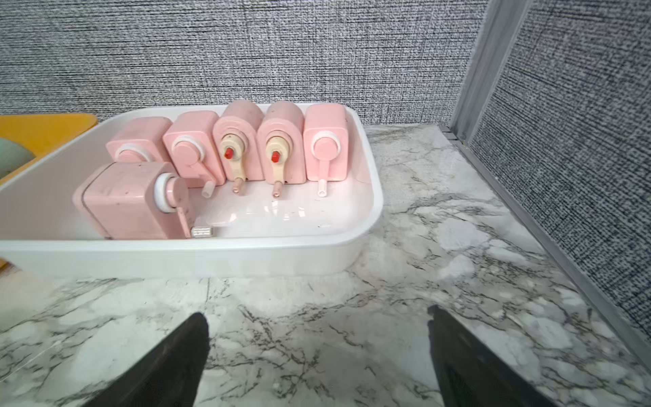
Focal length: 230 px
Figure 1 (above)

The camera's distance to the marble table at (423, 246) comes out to 23.7 cm.
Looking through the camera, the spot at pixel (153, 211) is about 19.9 cm away.
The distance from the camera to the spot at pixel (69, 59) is 42.7 cm.
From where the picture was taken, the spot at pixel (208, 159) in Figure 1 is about 28.2 cm away.
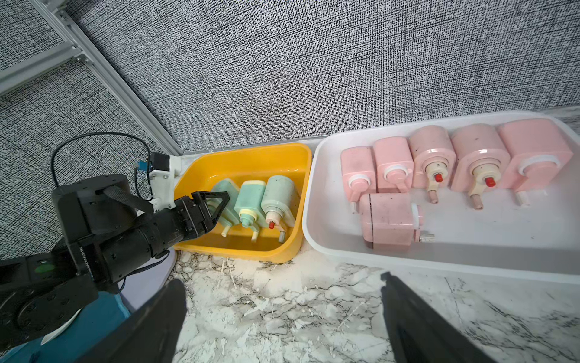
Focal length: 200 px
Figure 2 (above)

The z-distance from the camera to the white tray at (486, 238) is 28.9 cm.
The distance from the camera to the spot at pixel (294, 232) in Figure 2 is 32.1 cm.
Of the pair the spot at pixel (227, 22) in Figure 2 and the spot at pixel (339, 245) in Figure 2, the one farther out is the spot at pixel (227, 22) in Figure 2.
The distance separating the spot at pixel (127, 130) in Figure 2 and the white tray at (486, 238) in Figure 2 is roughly 93.7 cm.
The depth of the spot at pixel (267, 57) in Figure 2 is 49.4 cm.
